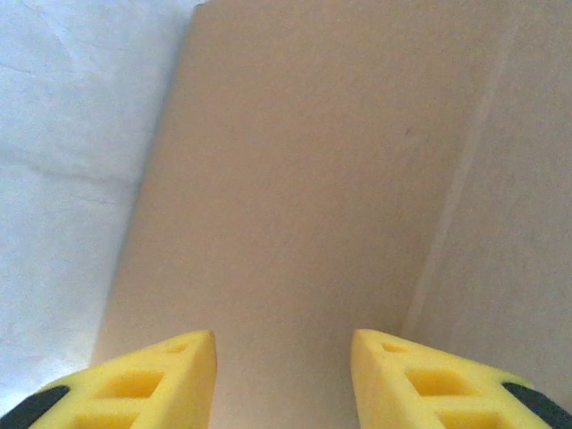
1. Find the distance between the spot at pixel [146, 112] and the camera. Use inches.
9.6 in.
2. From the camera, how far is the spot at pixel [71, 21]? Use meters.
0.200 m.
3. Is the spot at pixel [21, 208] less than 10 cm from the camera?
Nope.
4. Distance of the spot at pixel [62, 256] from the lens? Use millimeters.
223 mm.
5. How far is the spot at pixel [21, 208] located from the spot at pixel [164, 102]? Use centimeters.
11.2 cm.
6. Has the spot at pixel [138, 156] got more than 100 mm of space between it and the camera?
Yep.
